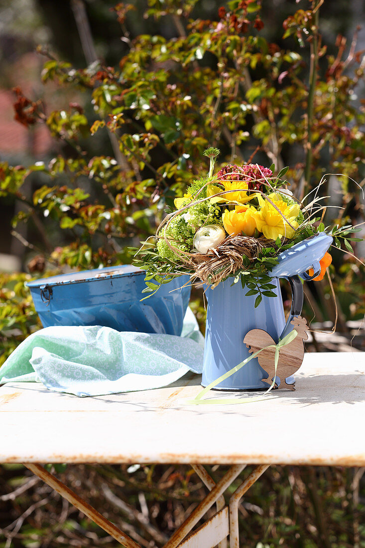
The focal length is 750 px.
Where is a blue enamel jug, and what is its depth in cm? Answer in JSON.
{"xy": [249, 318], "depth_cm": 120.0}
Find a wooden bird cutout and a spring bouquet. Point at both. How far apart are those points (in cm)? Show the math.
Wooden bird cutout: pixel (285, 354), depth ~ 118.6 cm
Spring bouquet: pixel (235, 230), depth ~ 115.1 cm
Gap in the image plane ~ 21.1 cm
Depth gap = 118.6 - 115.1 = 3.5 cm
Distance = sqrt(gap in the image plane**2 + depth gap**2) = sqrt(21.1**2 + 3.5**2) = 21.4 cm
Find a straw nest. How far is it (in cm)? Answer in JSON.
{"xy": [223, 258], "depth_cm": 113.9}
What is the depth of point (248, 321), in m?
1.199
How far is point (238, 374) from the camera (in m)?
1.203
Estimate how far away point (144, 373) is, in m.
1.317
